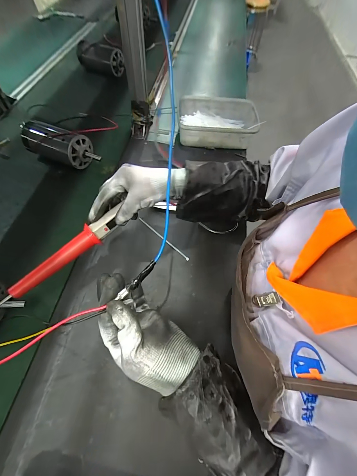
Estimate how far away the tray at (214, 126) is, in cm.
62.6
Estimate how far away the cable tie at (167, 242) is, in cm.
46.0
